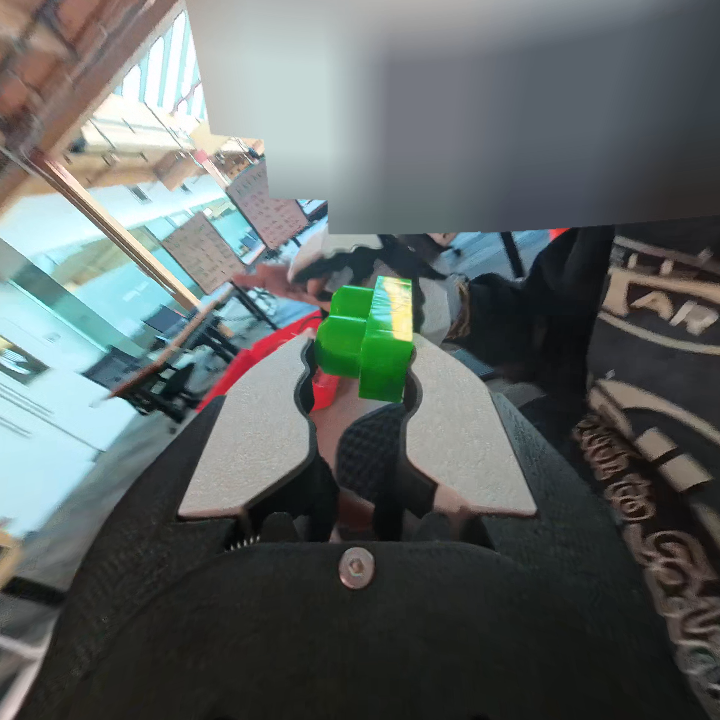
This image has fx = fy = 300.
Input: Which lies at a shorter distance from the camera: the spot at (521, 503) or the spot at (577, 431)?
Output: spot at (521, 503)
Input: i need the depth for the spot at (9, 159)
(in metres) Number only.
Output: 3.46
Input: If I'm looking through this camera, how far away is the spot at (89, 109)? (in metres) Number only.
Output: 3.31
Input: So how far away from us is the spot at (186, 249) in this picture? (in metres) Number only.
Output: 1.44
Input: From where the camera stands, is the spot at (139, 494) or the spot at (5, 257) closer?
Output: spot at (139, 494)
Input: How far is the spot at (521, 503) from the spot at (186, 249)? (in metres) Number only.
Output: 1.72
